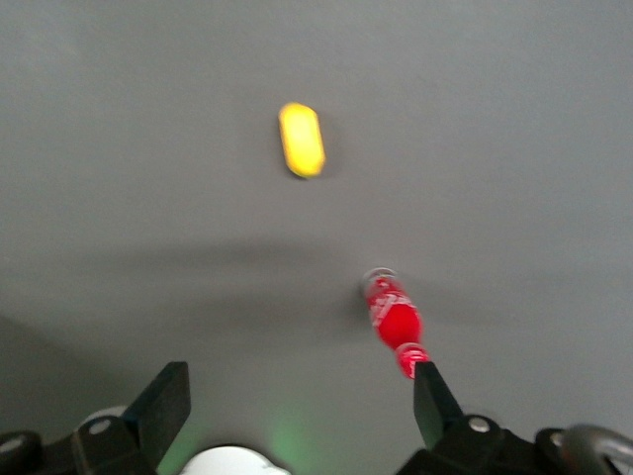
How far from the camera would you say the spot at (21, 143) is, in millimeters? 437 mm.
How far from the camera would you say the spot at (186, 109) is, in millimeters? 438 mm.
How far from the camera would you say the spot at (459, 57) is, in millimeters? 440 mm.
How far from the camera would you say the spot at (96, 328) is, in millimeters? 512 mm.
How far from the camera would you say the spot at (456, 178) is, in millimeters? 482 mm.
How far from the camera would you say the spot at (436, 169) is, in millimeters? 477 mm.
